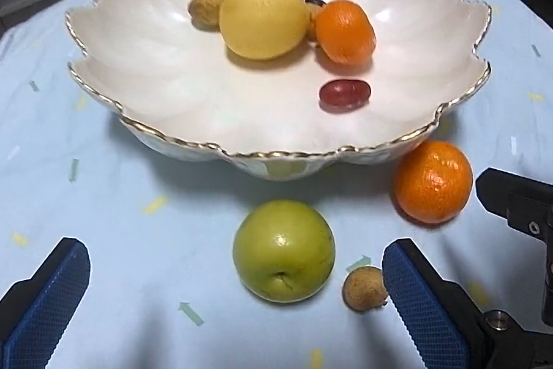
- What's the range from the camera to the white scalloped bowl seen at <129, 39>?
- 26.6 cm
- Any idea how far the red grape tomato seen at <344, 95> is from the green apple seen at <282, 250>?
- 11.3 cm
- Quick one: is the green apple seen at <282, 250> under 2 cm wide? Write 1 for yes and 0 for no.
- 0
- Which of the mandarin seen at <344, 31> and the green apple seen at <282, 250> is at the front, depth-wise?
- the green apple
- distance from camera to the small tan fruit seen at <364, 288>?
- 15.7 cm
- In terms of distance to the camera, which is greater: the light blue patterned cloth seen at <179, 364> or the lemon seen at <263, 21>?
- the lemon
